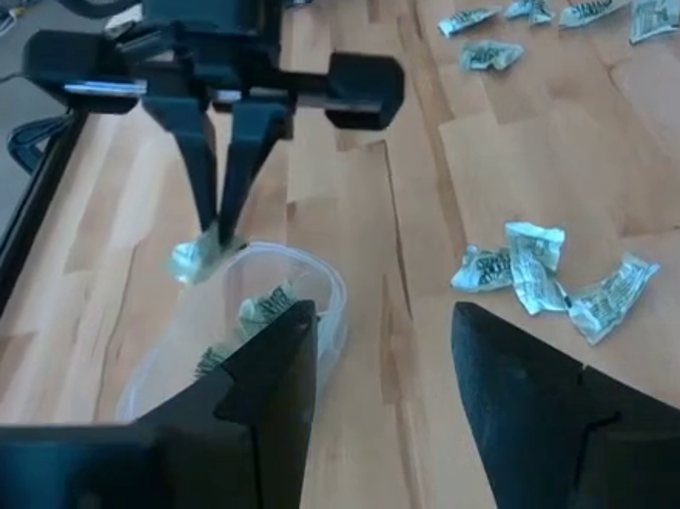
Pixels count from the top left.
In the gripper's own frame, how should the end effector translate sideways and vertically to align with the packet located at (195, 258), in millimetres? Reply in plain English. In the gripper frame, pointing the fingers straight at the packet located at (195, 258) calls for a shift of 83mm left and 39mm down.
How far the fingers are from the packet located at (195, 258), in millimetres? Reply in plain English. The packet located at (195, 258) is located 160mm from the end effector's fingertips.
